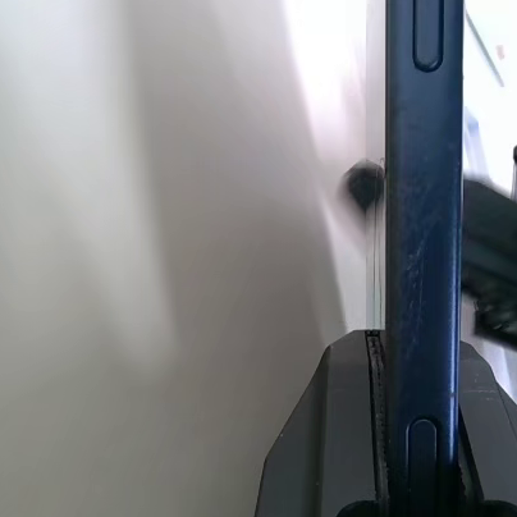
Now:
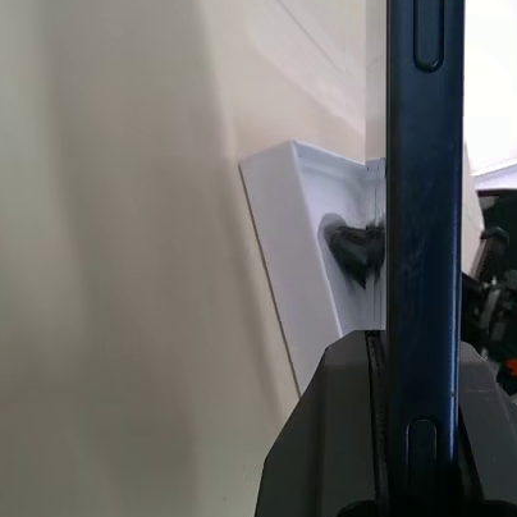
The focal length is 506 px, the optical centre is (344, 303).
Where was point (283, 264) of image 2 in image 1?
hidden
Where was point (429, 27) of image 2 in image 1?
on the gripper
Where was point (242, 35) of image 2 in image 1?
out of view
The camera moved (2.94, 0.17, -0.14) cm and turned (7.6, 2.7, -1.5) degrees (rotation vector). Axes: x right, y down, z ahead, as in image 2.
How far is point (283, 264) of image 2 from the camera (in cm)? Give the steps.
Same point in image 1: hidden, so can't triangulate
Depth by eye ≈ 18.2 cm
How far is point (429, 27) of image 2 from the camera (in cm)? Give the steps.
Same point in image 1: it moves with the camera, so can't triangulate
Depth by eye ≈ 6.2 cm
